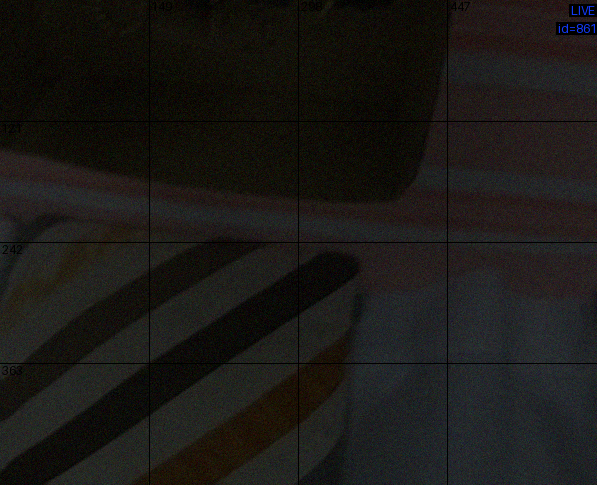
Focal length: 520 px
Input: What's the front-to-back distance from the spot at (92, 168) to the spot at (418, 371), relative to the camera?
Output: 0.171 m.
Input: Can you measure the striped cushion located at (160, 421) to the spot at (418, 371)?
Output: 0.241 m.
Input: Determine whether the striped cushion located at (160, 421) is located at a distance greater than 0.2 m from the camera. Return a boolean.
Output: True
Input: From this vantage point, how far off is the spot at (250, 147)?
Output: 0.322 m.
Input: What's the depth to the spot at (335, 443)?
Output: 0.455 m.
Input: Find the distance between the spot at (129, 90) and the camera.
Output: 0.354 m.
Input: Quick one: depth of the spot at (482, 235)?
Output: 0.459 m.
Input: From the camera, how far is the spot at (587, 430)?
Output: 0.457 m.
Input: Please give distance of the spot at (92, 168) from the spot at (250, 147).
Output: 0.104 m.
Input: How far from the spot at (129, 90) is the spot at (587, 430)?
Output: 0.539 m.
